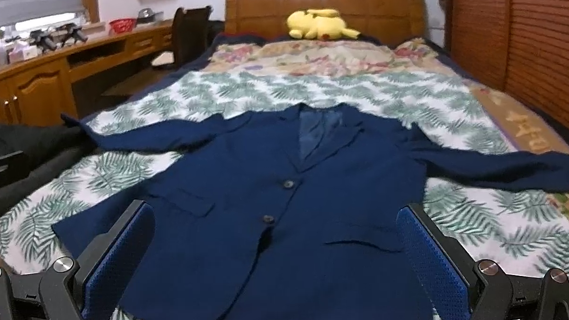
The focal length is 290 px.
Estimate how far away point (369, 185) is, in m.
0.463
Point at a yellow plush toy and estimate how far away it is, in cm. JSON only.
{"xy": [324, 24], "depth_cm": 179.2}
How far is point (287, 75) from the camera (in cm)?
127.5
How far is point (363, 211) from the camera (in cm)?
39.8
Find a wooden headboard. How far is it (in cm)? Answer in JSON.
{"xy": [384, 7], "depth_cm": 184.6}
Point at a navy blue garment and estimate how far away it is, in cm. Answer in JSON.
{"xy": [274, 257], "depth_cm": 32.1}
